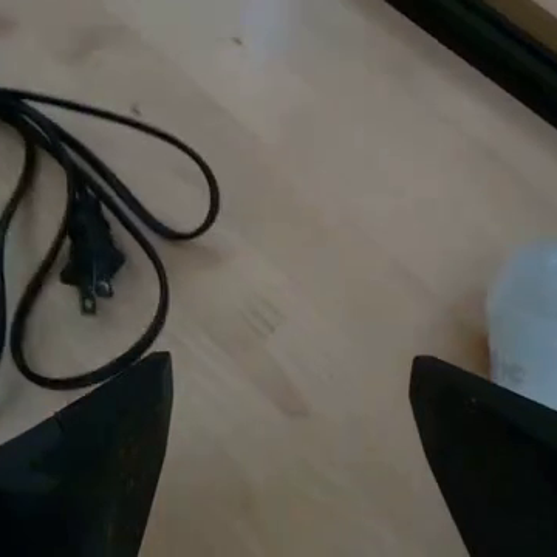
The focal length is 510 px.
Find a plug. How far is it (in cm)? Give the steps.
Pixel: (96, 260)
Opposite edges: (70, 252), (124, 260)
Size in the image = √((124 − 70)² + (260 − 252)²) = 55 px
Physical size ≈ 2.2 cm
Depth = focal length × physical size / size in the image = 510 × 2.2 / 55 = 20.4 cm
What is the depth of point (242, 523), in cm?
16.3
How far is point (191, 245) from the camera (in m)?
0.210
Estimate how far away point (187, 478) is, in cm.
16.8
